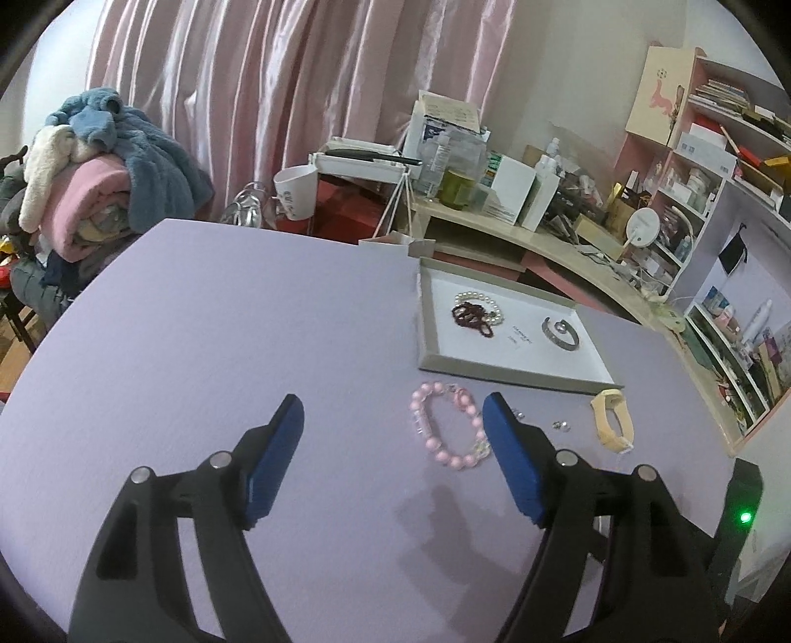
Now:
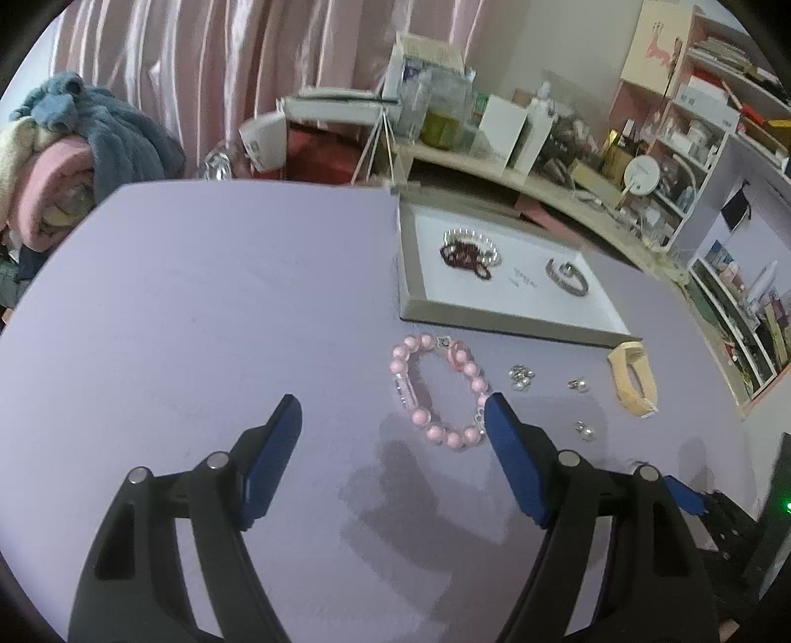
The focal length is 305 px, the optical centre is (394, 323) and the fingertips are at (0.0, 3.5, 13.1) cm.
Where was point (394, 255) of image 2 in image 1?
[413, 315]
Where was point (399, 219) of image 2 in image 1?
[419, 282]
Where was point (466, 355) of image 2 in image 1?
[469, 399]
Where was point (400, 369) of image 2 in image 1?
[418, 407]
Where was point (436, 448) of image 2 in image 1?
[442, 468]
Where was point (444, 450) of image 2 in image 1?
[449, 471]
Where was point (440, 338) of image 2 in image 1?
[449, 385]
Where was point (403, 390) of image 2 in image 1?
[420, 423]
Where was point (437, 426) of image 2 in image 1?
[444, 451]
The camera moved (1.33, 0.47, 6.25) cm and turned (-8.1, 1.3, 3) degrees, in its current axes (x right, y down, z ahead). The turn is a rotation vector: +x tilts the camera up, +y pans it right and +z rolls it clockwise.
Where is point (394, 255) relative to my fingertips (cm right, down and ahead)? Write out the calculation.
In image 1: (413, 315)
Lens distortion: small
Without the rotation = (413, 315) rotated by (8.1, -1.3, -3) degrees = (405, 271)
Parallax in y = 271 - 255 = 16 px
Pixels from centre = 271 - 323 = -52 px
Depth = (focal length * move down - pixels from centre * move ahead) / parallax = (305 * 0.47 - (-52) * 6.25) / 16 = (143.35 - (-325)) / 16 = 468.35 / 16 = 29.3 cm
Right of the camera = (x - centre x) * depth / focal length = (394 - 394) * 29.3 / 305 = 0.0 cm
Down from the camera = (y - centre y) * depth / focal length = (255 - 323) * 29.3 / 305 = -6.5 cm
From the fingertips = (right, down, depth) - fingertips = (0.0, -6.5, 29.3) - (0.0, 3.5, 13.1) = (0.0, -10.0, 16.2) cm
Would closing now pinch that exact spot? no
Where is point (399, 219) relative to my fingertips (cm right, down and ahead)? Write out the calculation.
In image 1: (419, 282)
Lens distortion: too large to triangulate
Depth by eye ≈ 29.8 cm
Right of the camera ≈ 0.5 cm
Down from the camera ≈ -10.6 cm
From the fingertips = (right, down, depth) - fingertips = (0.5, -10.6, 29.8) - (0.0, 3.5, 13.1) = (0.5, -14.1, 16.7) cm
Would closing now pinch that exact spot? no
